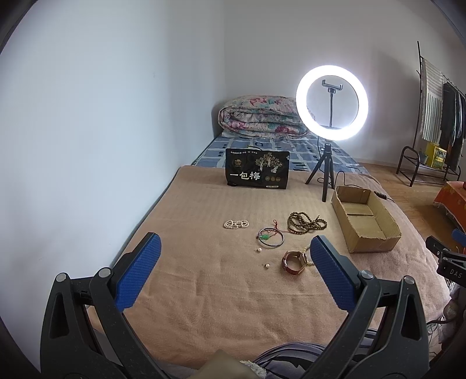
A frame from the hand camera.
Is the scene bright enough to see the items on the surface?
Yes, the scene is brightly lit and the items stand out against the tan surface.
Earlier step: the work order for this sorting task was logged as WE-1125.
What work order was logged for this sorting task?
The work order was WE-1125.
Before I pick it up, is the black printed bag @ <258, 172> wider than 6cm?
yes
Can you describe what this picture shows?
A gripper's view of a tan surface with small jewelry-like items and two boxes on it, in a room with a lit ring light and a bed behind.
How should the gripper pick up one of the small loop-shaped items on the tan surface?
Pinch it gently by one side of the loop and lift slowly so it doesn't snag or bend.
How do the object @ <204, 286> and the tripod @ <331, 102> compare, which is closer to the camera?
the object @ <204, 286>
